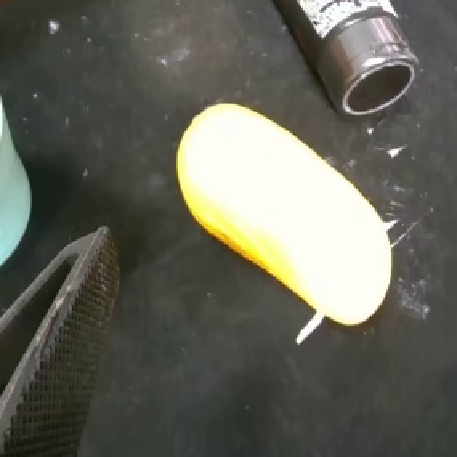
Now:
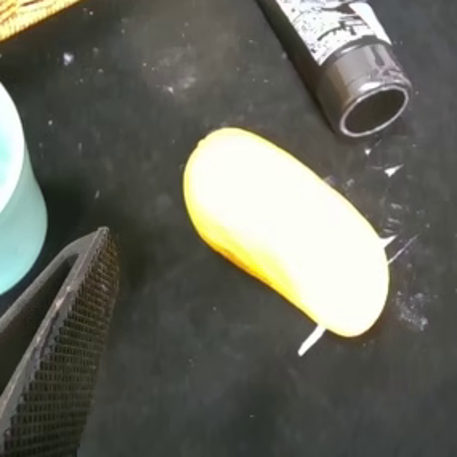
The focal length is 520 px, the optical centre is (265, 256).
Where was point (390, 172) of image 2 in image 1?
[393, 153]
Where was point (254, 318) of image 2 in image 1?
[250, 305]
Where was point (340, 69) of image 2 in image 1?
[343, 43]
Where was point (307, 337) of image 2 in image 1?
[305, 325]
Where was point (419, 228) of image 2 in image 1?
[422, 212]
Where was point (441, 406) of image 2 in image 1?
[442, 396]
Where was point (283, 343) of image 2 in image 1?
[280, 331]
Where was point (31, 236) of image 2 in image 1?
[13, 217]
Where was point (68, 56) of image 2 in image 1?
[53, 25]
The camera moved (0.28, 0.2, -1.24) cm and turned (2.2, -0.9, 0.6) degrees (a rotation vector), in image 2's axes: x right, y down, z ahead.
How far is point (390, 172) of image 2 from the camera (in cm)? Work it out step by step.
In image 1: (393, 153)
Lens distortion: small
Without the rotation = (393, 153) rotated by (-2.2, 0.9, -0.6) degrees = (400, 172)
Shift in x = 400 − 390 = 10 px
Pixels from centre = 400 − 265 = 135 px
Depth = (focal length × move right − pixels from centre × move ahead) ÷ shift = (520 × 0.28 − 135 × (-1.24)) ÷ 10 = (145.6 − (-167.4)) ÷ 10 = 313 ÷ 10 = 31.3 cm
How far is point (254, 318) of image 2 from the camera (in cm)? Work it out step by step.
In image 1: (250, 305)
Lens distortion: small
Without the rotation = (250, 305) rotated by (-2.2, 0.9, -0.6) degrees = (259, 325)
Shift in y = 325 − 318 = 7 px, too small to triangulate
Depth ≈ 26.7 cm
